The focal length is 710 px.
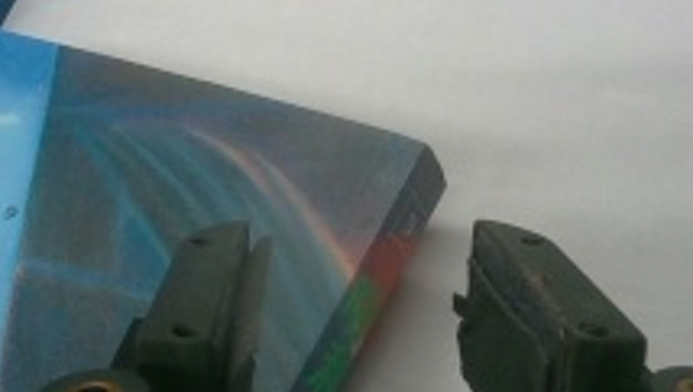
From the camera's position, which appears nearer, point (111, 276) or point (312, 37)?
point (111, 276)

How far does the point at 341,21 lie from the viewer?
21.4cm

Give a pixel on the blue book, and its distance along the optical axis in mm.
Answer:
(98, 215), 158 mm

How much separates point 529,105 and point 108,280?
106 millimetres

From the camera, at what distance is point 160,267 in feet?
0.474

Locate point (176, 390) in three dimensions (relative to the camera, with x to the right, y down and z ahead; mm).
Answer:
(-17, 20, 70)

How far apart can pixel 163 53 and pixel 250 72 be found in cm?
4.1

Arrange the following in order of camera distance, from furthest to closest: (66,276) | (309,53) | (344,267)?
(309,53), (66,276), (344,267)

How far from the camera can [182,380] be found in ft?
0.228

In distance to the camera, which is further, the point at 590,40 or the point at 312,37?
the point at 312,37

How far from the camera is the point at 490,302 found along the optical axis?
91 millimetres

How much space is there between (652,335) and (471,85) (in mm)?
76

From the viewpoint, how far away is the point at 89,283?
0.148 m

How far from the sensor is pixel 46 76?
191mm

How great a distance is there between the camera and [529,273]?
0.084 metres

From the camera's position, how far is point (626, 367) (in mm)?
72

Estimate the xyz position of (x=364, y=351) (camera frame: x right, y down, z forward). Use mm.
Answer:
(4, 35, 155)

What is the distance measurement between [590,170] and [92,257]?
0.112 m
